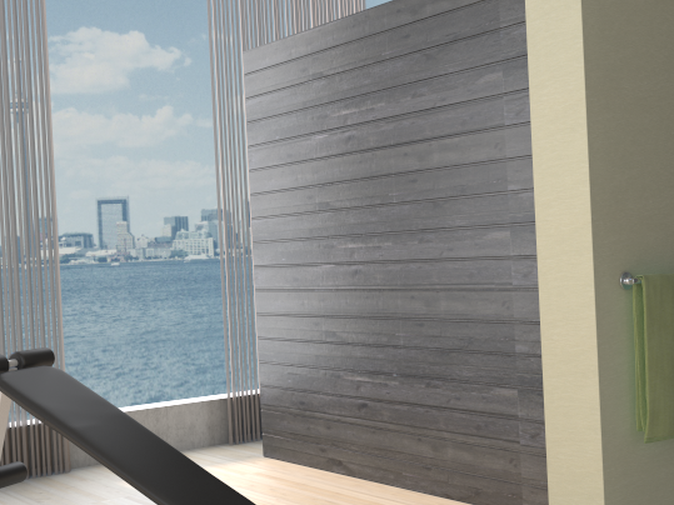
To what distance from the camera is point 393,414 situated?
4937 mm

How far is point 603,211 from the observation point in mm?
2771

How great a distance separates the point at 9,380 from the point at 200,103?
31474 mm

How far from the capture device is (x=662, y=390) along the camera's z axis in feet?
9.12

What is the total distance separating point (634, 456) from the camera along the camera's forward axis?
2813mm

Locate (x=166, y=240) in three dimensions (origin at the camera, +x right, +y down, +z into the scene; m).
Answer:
(-5.24, -0.36, 34.82)

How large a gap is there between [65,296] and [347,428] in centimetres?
3054

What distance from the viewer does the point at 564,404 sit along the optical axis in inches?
112

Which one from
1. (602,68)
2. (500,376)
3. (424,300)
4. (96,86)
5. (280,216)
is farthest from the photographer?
(96,86)

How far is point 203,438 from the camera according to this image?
6311 millimetres

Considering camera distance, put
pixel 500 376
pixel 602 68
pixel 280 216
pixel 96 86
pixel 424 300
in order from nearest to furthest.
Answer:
pixel 602 68
pixel 500 376
pixel 424 300
pixel 280 216
pixel 96 86

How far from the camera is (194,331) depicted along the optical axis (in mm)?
34885

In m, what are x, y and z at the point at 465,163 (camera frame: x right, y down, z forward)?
(0.52, -0.36, 4.46)

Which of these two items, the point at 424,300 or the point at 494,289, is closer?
the point at 494,289

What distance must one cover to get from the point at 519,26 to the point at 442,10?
0.48 m

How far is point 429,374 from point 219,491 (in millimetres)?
1166

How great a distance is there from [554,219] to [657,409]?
0.55 meters

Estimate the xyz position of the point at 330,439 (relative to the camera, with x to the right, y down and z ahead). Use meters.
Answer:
(-0.03, 0.90, 5.36)

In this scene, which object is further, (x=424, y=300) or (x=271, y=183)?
(x=271, y=183)

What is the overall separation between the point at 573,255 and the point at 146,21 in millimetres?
33446

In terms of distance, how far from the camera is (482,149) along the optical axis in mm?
4377

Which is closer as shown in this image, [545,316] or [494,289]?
[545,316]

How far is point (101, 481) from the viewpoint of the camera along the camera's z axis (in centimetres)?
549
